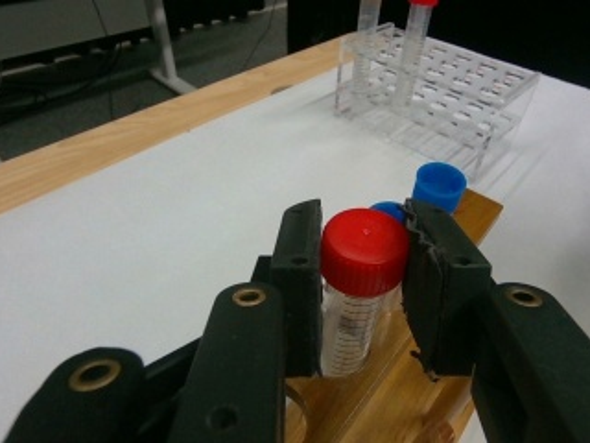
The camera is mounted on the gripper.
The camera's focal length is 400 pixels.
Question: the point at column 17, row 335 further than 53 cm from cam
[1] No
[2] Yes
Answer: 1

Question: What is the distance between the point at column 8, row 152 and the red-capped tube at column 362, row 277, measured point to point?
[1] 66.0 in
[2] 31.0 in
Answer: 1

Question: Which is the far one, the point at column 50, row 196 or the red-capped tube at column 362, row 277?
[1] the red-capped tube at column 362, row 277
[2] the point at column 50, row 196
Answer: 2

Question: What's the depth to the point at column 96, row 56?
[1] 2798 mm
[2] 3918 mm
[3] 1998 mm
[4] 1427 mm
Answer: 3

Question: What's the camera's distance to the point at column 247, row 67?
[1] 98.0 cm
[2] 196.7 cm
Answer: 2

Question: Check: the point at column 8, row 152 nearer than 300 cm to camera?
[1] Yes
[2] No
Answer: 1

